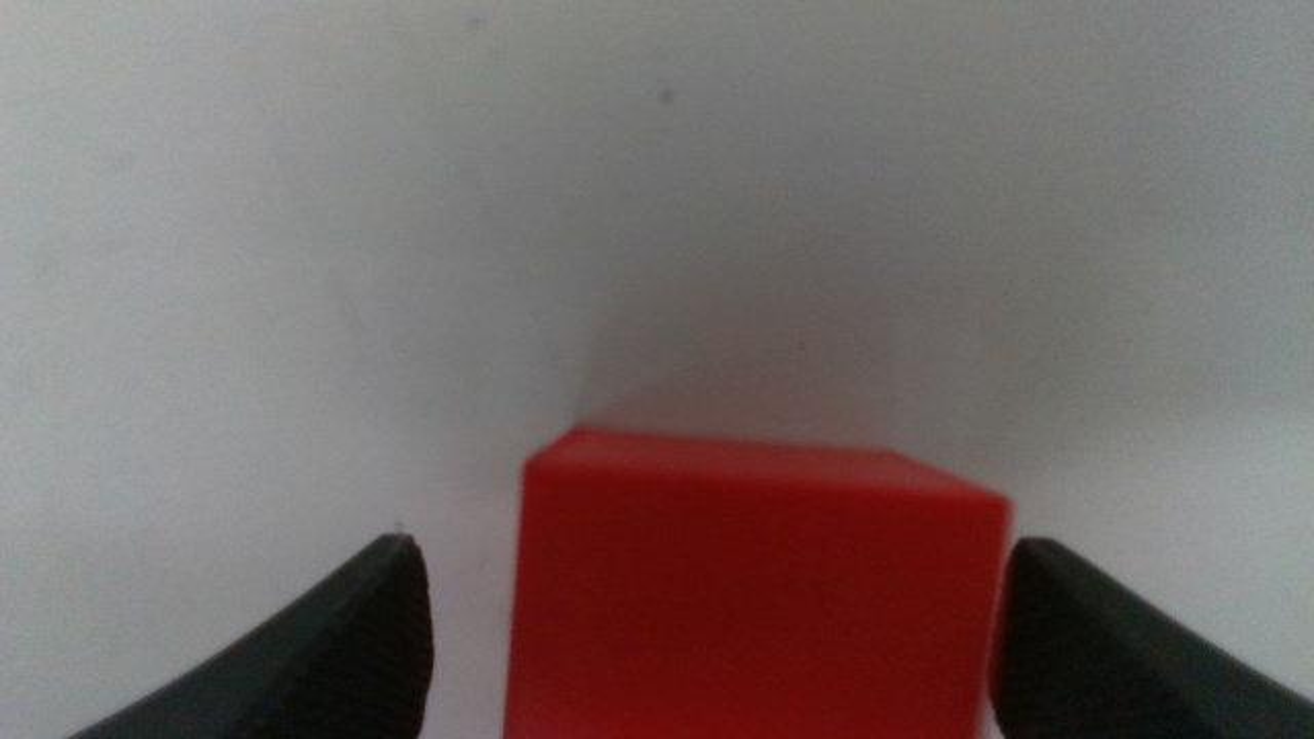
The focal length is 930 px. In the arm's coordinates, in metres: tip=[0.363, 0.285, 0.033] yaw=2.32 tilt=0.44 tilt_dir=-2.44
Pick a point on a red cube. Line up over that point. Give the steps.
Red cube: pixel (760, 596)
Where the gripper would land: (700, 624)
Offset right in the image ≈ 0.005 m
Offset up in the image ≈ 0.006 m
Image right, in the arm's axes = (cos(yaw), sin(yaw)) = (cos(2.32), sin(2.32)) = (-0.681, 0.732)
Image up, in the arm's axes = (-sin(yaw), cos(yaw)) = (-0.732, -0.681)
Move = offset right × image right + offset up × image up = 0.005 × (-0.681, 0.732) + 0.006 × (-0.732, -0.681) = (-0.008, 0.000) m
Target = tip + move = (0.363, 0.285) + (-0.008, 0.000) = (0.355, 0.285) m
Distance to move = √((-0.008)² + 0.000²) = 0.008 m
Lined up before moving (within 0.02 m)? 0.008 < 0.02, so yes
